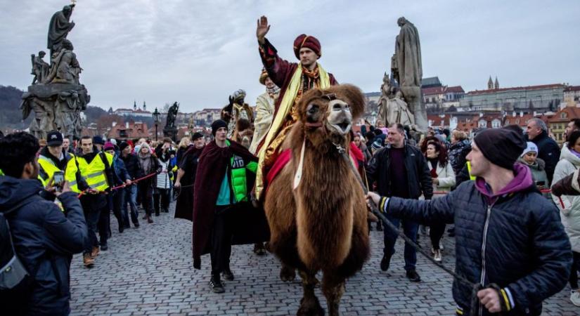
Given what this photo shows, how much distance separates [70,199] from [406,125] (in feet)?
33.7

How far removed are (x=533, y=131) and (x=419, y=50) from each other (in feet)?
22.0

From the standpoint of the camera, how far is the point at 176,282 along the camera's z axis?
6035 mm

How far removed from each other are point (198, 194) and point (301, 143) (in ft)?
8.06

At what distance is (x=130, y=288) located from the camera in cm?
576

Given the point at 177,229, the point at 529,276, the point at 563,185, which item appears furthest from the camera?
the point at 177,229

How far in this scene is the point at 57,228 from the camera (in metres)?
2.71

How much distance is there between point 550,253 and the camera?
2311mm

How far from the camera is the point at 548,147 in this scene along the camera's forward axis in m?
6.92

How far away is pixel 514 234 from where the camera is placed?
2.41 m

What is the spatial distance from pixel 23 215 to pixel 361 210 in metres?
3.02

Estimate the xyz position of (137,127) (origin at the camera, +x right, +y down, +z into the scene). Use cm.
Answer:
(-2406, -482, 6538)

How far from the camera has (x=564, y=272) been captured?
2.31 metres

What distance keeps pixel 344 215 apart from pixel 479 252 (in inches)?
51.5

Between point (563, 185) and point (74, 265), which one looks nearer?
point (563, 185)

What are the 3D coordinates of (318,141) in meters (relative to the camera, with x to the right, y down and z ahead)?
(0.24, -0.14, 3.61)

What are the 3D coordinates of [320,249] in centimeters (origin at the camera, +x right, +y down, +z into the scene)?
(28, 84, 379)

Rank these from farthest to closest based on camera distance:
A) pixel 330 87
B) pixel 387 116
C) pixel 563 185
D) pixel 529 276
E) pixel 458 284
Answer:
1. pixel 387 116
2. pixel 330 87
3. pixel 563 185
4. pixel 458 284
5. pixel 529 276

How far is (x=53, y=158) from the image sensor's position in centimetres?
617

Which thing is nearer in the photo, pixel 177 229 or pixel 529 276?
pixel 529 276

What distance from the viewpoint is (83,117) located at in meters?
22.5

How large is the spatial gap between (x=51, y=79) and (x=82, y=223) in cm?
1489

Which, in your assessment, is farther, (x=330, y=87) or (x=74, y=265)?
(x=74, y=265)
